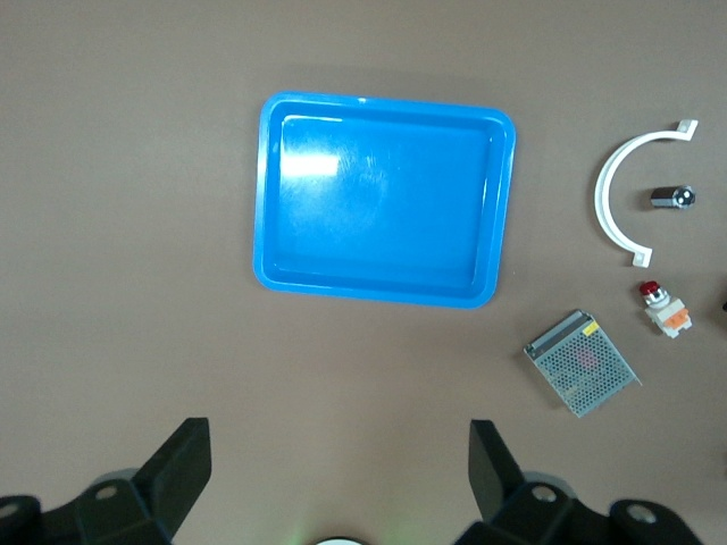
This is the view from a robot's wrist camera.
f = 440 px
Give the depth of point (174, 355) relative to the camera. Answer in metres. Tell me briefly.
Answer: Approximately 0.660 m.
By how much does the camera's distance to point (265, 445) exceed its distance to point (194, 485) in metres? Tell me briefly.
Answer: About 0.541 m.
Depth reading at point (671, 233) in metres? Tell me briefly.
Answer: Close to 0.611 m.
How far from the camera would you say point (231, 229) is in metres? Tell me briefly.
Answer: It's roughly 0.627 m from the lens.
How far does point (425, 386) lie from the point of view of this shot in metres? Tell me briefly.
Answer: Looks like 0.658 m.
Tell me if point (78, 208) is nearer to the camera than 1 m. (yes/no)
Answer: yes
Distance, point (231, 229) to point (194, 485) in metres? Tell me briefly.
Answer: About 0.525 m, straight-line.
